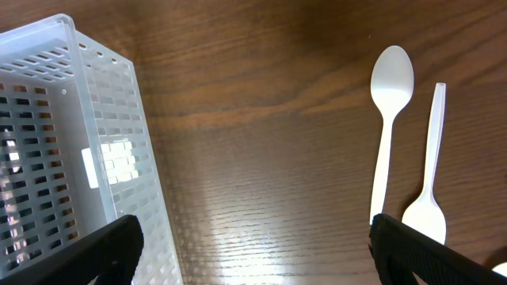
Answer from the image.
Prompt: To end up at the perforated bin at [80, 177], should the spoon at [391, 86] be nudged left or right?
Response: left

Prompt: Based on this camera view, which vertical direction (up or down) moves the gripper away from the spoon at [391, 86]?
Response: down

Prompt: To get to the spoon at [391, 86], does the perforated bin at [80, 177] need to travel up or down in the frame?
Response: up

